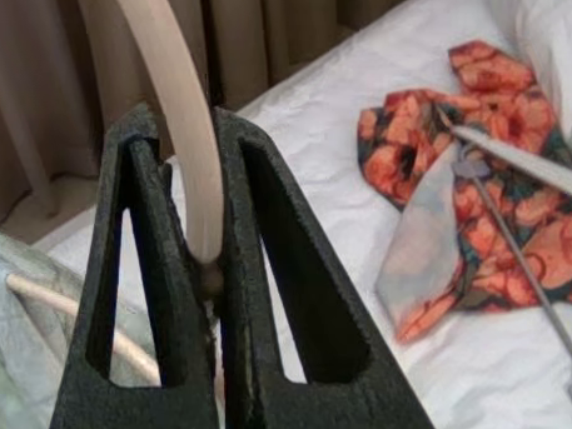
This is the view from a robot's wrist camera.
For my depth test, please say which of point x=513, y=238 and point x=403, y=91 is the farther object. Point x=403, y=91
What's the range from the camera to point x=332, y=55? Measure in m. Around 1.31 meters
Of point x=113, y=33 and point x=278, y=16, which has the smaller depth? Point x=113, y=33
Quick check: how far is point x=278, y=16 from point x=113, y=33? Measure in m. Around 0.46 meters
